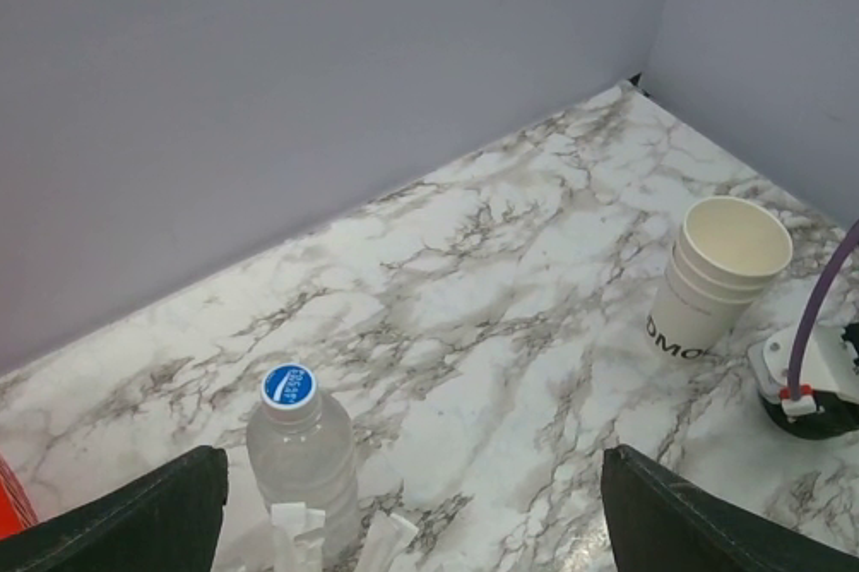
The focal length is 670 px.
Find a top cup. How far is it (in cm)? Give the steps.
Location: (733, 240)
Edge pixels: (682, 223), (789, 261)
Span in the image = √((789 − 682)² + (261 − 223)²) = 114 px
True span ≈ 8.7 cm
Depth = focal length × true span / span in the image = 670 × 8.7 / 114 = 51.1 cm
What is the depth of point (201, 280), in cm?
65.5
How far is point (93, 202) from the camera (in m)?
0.526
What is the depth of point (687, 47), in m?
0.857
